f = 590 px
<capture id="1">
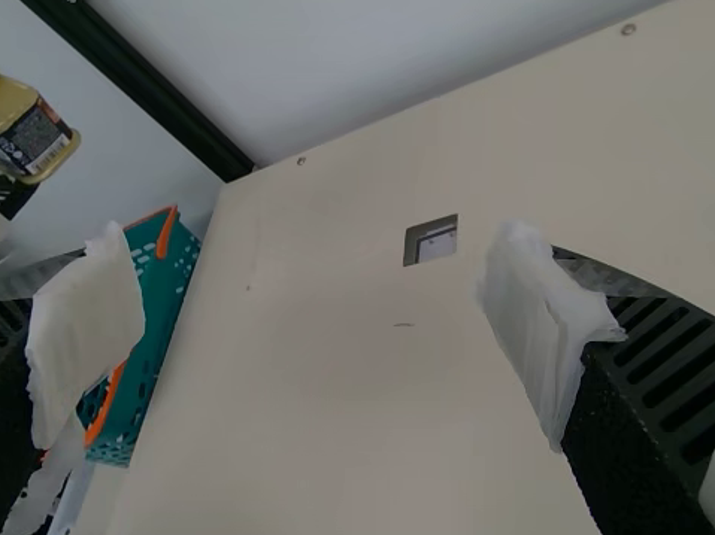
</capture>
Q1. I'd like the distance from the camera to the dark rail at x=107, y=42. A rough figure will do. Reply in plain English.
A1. Close to 75 centimeters.

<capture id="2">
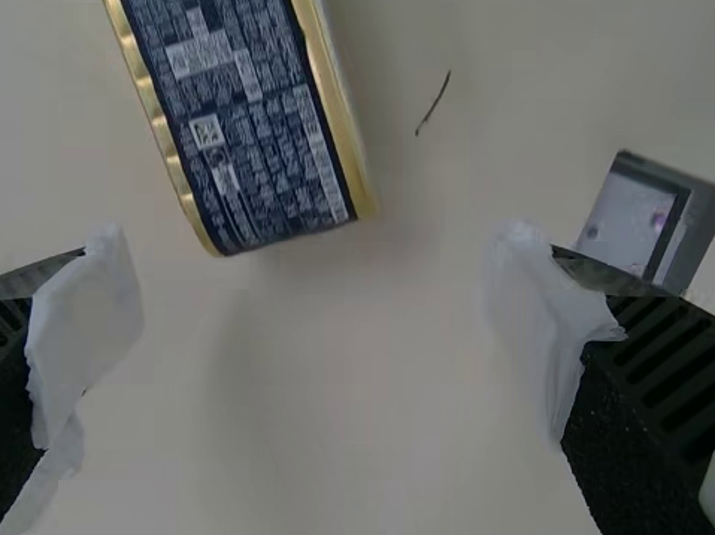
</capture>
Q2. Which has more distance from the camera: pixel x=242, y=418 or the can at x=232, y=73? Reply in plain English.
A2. Pixel x=242, y=418.

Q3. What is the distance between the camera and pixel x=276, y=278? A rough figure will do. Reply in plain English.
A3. It's about 20 centimeters away.

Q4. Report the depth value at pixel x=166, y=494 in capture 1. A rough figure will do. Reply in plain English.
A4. 64 centimeters, roughly.

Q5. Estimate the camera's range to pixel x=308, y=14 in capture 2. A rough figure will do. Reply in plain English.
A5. Approximately 14 centimeters.

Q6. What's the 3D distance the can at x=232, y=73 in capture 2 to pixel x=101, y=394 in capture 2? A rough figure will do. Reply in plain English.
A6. I get 13 centimeters.

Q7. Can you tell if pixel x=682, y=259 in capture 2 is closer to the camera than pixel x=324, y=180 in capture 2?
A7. No.

